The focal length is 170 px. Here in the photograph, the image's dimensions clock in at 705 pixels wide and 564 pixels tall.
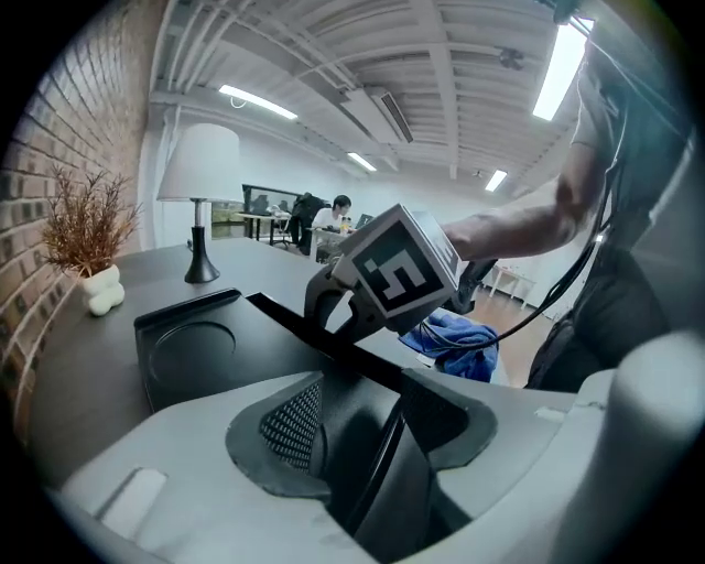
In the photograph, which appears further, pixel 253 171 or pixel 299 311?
pixel 253 171

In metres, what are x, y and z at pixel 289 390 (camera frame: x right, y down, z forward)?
(-0.037, 0.058, 0.078)

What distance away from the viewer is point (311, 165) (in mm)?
3601

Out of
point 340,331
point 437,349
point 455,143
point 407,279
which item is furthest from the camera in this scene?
point 455,143

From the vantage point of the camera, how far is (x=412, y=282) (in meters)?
0.105

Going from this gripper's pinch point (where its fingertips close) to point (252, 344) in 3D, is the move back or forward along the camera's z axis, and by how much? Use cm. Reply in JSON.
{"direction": "forward", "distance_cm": 3.1}

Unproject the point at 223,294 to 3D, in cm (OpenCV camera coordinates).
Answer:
(-17.2, 1.4, 18.2)

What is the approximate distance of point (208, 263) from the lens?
0.354 meters

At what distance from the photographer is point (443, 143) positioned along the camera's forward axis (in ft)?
8.267

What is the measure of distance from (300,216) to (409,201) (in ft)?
10.571

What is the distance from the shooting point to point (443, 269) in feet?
0.297

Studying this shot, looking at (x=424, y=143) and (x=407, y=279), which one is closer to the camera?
(x=407, y=279)

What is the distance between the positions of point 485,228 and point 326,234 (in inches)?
64.41

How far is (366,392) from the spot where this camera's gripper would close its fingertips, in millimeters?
43

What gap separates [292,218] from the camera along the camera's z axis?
214.5 cm

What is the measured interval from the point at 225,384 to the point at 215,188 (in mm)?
364

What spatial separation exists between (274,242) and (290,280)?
3.296 metres

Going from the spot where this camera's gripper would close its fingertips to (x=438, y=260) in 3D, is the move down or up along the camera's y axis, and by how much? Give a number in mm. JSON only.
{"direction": "up", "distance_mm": 67}

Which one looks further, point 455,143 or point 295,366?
point 455,143

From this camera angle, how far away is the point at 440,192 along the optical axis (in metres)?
3.753

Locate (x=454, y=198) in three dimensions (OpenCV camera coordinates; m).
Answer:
(2.516, -2.193, 3.658)

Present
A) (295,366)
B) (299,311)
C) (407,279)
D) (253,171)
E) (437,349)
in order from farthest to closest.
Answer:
(253,171), (299,311), (437,349), (295,366), (407,279)

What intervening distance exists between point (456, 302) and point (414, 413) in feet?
4.999

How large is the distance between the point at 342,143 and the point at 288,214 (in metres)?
2.149

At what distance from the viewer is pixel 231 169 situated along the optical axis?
10.86 inches

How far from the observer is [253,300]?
0.231 metres

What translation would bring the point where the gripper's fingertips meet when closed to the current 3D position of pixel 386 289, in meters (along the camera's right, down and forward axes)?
(0.013, -0.050, 0.009)
